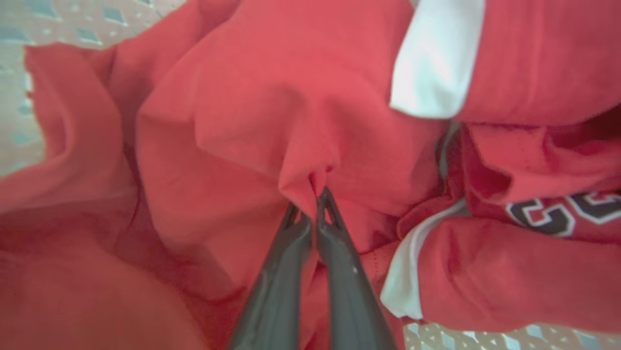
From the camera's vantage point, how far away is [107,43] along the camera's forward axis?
94 mm

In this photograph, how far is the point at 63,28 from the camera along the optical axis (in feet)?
0.254

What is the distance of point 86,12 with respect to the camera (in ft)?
0.259
